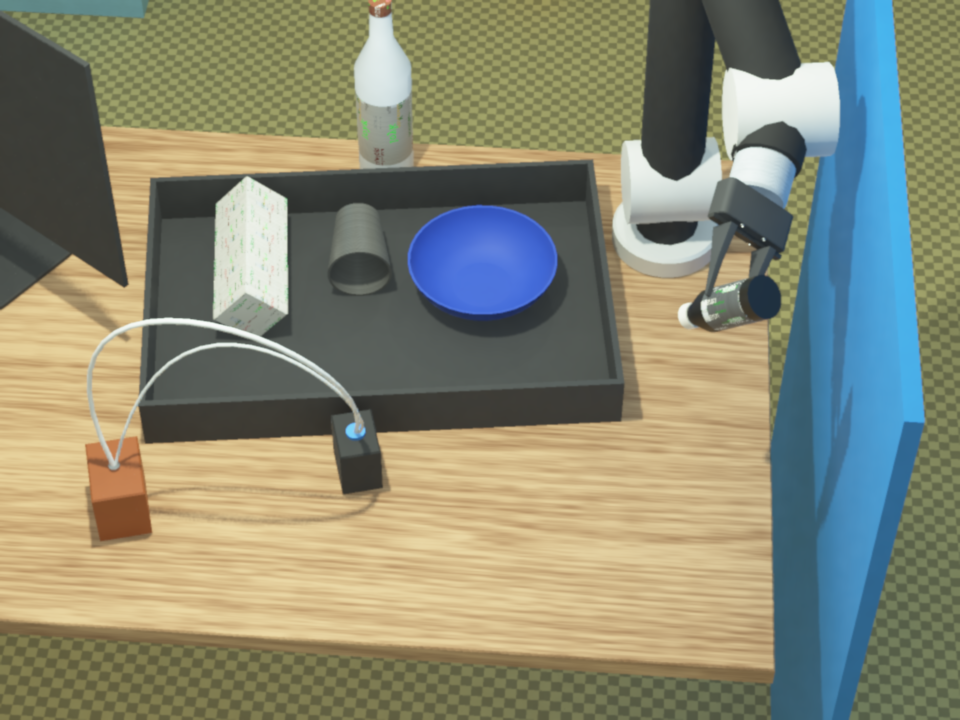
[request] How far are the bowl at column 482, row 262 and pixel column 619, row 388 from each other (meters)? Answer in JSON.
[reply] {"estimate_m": 0.32}
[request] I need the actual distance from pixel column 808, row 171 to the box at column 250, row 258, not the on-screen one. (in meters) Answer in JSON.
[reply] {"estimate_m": 1.56}
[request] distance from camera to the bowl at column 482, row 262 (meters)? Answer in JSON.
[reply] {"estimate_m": 2.89}
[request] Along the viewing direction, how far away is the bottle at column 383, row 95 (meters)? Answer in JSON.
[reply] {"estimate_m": 2.86}
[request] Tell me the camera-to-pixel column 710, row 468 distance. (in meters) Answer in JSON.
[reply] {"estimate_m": 2.67}
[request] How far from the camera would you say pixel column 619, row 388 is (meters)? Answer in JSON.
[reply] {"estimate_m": 2.67}
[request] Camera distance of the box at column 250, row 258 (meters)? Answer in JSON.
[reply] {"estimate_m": 2.77}
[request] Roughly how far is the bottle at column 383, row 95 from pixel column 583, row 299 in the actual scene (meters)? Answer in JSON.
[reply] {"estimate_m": 0.38}
